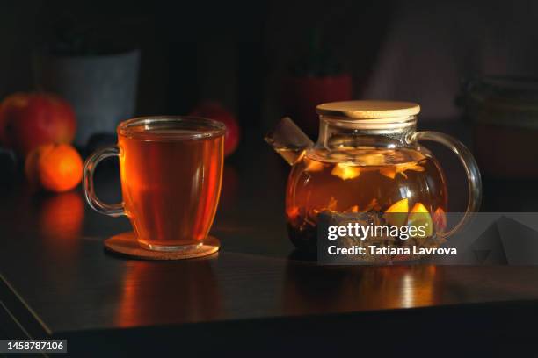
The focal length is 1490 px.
The photo places the glass mug at <165, 179> at a depth of 4.2 ft.
The physical width of the glass mug at <165, 179> comes out to 0.4 ft.
The estimated length of the wooden teapot lid is 0.3 ft.
The span of the white plant pot from edge to edge is 0.4 ft.
The breadth of the orange fruit is about 0.2 ft.
